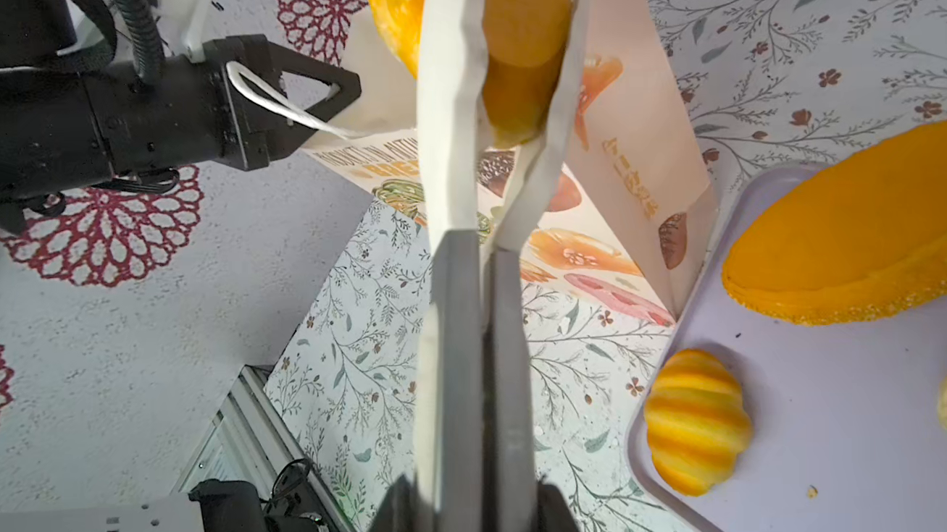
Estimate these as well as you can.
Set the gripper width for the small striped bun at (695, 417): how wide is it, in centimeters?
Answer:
7 centimeters
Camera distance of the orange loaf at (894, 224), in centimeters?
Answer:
29 centimeters
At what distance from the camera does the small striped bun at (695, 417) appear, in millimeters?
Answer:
325 millimeters
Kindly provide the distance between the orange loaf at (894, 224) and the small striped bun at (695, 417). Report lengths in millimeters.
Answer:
163 millimeters
